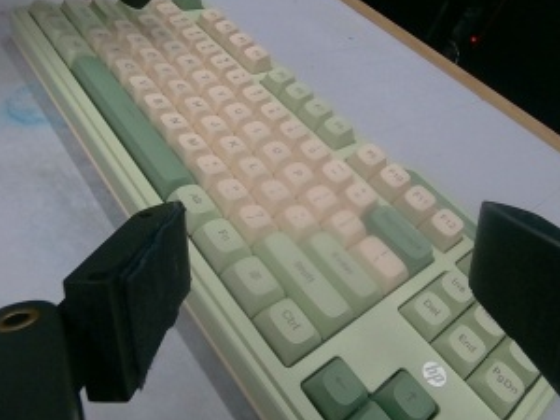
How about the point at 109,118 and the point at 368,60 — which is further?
the point at 368,60

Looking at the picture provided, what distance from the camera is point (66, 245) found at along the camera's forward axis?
0.19m

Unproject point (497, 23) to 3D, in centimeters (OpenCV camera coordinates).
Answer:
(92.7, -79.4, 168.3)

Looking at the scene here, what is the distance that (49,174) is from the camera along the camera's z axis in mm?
213

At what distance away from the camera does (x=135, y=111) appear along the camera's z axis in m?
0.22

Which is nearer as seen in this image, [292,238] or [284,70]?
[292,238]

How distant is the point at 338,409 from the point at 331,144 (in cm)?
14.9

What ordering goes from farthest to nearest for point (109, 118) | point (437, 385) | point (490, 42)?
point (490, 42), point (109, 118), point (437, 385)

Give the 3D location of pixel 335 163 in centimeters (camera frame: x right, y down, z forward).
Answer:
(3.0, -2.5, 22.0)

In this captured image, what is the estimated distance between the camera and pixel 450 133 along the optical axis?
1.165 ft

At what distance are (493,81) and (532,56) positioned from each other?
0.18 metres

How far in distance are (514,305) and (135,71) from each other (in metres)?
0.23

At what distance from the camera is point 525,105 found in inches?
63.02

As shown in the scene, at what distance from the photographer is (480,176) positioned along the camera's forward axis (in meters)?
0.32

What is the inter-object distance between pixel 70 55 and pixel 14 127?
2.11 inches

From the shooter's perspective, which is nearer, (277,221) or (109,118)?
(277,221)

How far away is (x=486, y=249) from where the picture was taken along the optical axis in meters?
0.09

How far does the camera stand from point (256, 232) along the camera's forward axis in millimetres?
181

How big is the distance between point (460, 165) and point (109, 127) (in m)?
0.26

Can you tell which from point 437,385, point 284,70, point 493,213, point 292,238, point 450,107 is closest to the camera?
point 493,213

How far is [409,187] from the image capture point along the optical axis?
0.725ft

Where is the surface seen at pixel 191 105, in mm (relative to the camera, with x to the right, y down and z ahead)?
(-50, -59, 233)

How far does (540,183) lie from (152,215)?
34.8 cm
